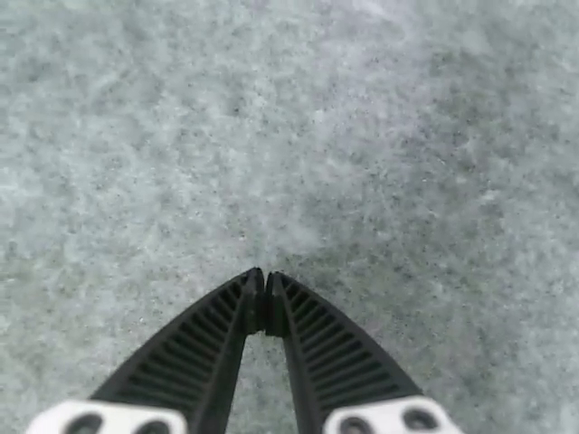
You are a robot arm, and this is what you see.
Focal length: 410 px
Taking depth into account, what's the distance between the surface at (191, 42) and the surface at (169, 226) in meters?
About 0.064 m.

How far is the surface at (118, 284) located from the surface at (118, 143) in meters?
The distance is about 0.047 m.

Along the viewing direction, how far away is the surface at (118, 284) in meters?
About 0.134 m.

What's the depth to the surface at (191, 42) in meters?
The camera is 0.142 m from the surface at (191, 42).

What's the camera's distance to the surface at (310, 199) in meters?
It's roughly 0.138 m from the lens.

